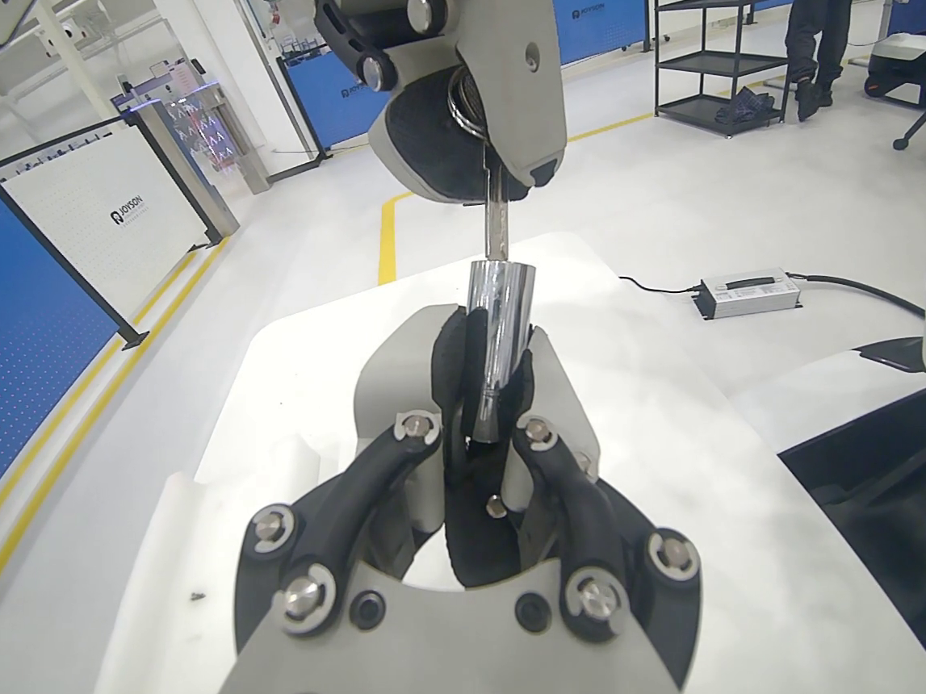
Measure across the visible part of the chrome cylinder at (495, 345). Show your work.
Actual span: about 5.5 cm
Edges: (486, 442), (503, 261)
Apparent span = sqrt((503 - 486)^2 + (442 - 261)^2) = 182 px
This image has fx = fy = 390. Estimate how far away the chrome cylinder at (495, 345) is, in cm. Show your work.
Depth = focal length * actual span / apparent span = 390 * 5.5 / 182 = 11.8 cm
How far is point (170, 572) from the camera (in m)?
0.351
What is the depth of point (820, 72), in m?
2.070
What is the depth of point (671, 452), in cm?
33.6
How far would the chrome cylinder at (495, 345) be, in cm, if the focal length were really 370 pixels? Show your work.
Depth = focal length * actual span / apparent span = 370 * 5.5 / 182 = 11.2 cm
